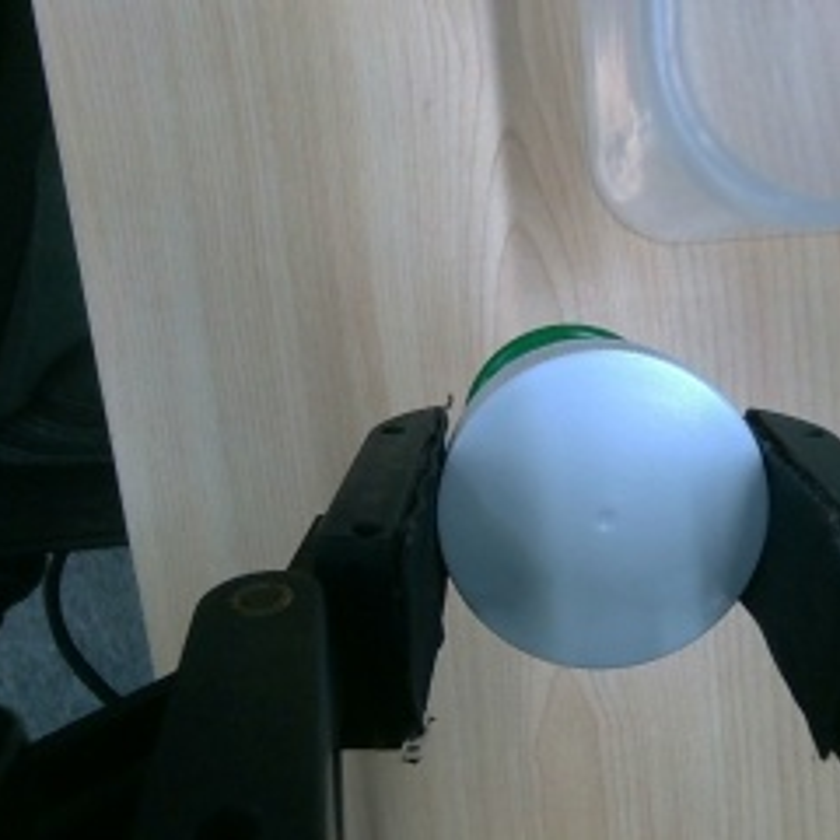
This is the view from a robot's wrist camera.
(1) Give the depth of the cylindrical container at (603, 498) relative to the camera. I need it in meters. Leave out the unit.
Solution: 0.084
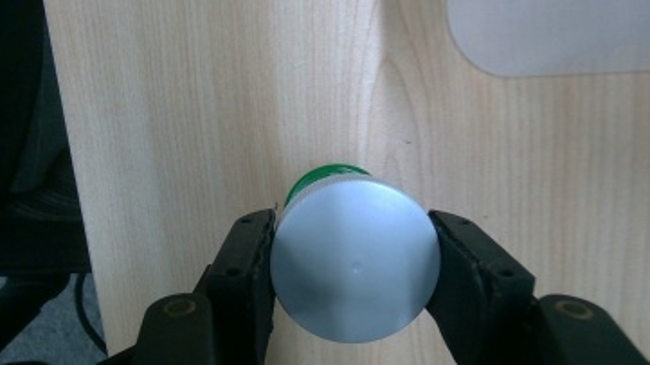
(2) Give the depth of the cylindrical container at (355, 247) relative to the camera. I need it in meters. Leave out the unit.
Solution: 0.083
